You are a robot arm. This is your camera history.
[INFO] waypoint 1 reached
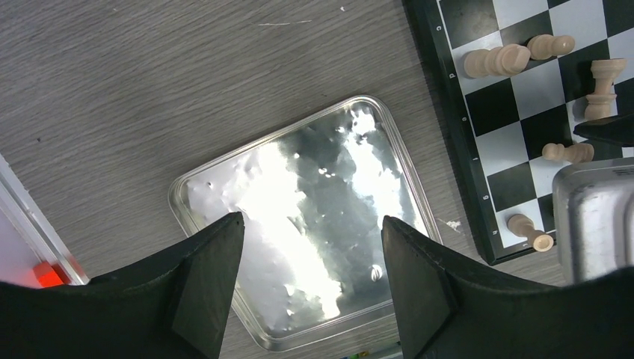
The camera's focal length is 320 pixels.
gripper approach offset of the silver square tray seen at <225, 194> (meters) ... 0.078
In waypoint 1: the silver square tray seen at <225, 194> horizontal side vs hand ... left
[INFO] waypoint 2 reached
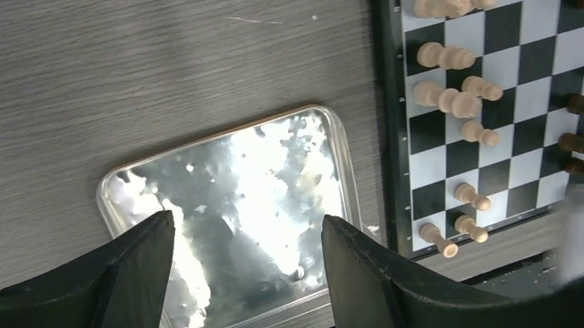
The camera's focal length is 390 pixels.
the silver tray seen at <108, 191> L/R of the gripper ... left
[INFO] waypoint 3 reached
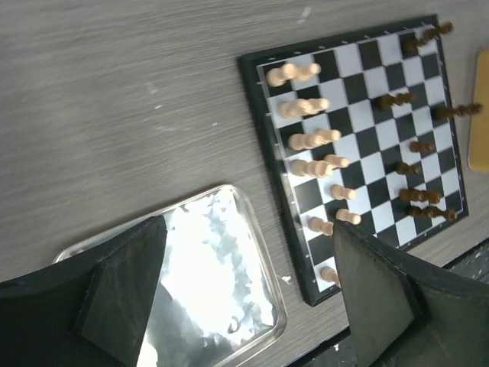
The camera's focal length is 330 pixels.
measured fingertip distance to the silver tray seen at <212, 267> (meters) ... 0.201
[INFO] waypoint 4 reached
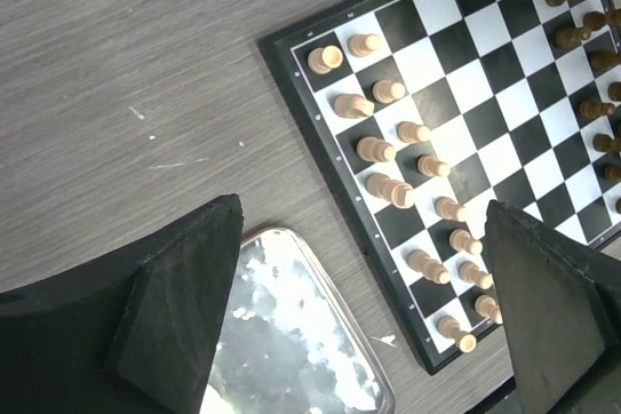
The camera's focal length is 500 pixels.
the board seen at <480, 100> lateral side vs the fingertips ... right
